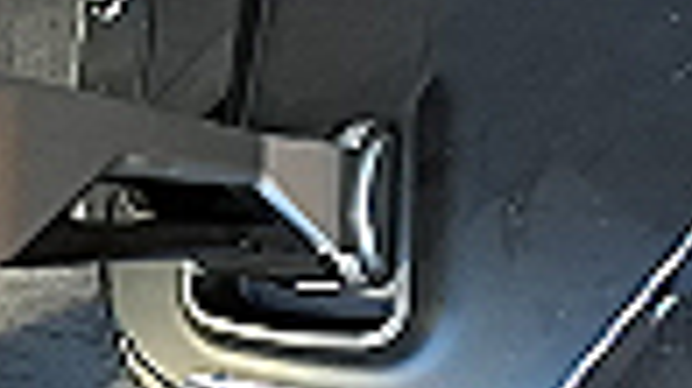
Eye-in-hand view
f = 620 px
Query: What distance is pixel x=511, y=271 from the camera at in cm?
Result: approximately 46.5 cm
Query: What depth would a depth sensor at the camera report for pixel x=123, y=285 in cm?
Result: approximately 61.3 cm
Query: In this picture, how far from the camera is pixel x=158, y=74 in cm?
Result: approximately 64.8 cm
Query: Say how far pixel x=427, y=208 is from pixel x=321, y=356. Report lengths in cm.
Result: approximately 14.7 cm
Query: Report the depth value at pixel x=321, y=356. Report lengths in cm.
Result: approximately 50.1 cm
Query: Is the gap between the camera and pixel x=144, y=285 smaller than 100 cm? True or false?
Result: true
